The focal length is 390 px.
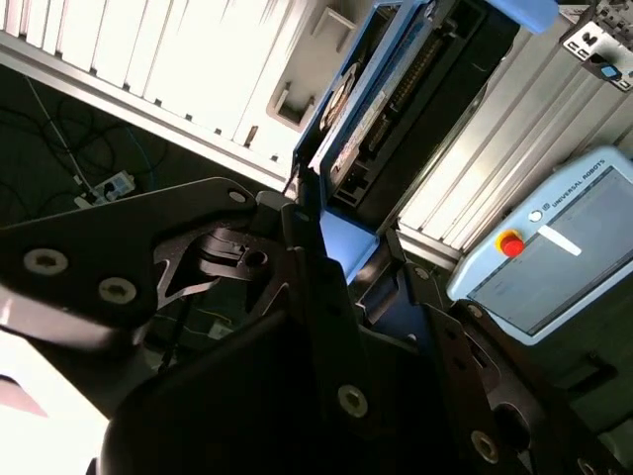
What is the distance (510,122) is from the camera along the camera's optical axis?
50.5 centimetres

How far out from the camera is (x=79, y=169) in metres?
1.38

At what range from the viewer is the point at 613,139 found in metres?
0.52

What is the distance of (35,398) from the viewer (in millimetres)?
67

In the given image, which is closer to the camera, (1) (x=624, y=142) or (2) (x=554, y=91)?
(2) (x=554, y=91)

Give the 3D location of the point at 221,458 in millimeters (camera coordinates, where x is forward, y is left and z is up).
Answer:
(55, 13, -32)

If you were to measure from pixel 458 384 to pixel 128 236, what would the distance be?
74mm

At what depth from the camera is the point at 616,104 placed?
497mm

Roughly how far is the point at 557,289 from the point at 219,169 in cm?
111.8

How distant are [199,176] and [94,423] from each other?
142.0cm

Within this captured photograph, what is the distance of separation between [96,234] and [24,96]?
155.0cm

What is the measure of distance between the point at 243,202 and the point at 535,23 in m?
0.10

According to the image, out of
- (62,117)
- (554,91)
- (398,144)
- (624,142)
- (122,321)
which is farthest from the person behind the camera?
(62,117)

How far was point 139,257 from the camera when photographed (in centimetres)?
7.6

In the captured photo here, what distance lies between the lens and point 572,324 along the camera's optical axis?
1799mm

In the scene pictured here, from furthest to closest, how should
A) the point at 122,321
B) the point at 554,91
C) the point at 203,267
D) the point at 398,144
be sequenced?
the point at 554,91 → the point at 398,144 → the point at 203,267 → the point at 122,321

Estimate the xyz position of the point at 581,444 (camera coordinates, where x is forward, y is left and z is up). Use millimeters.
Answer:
(86, -59, -47)

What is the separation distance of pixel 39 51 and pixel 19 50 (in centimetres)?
2.2

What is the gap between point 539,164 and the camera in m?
0.54

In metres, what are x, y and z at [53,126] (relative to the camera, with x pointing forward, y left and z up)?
(1.302, 0.878, 0.368)

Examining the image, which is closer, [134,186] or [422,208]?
[422,208]

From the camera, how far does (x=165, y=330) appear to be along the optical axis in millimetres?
1720

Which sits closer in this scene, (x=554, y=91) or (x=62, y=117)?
(x=554, y=91)
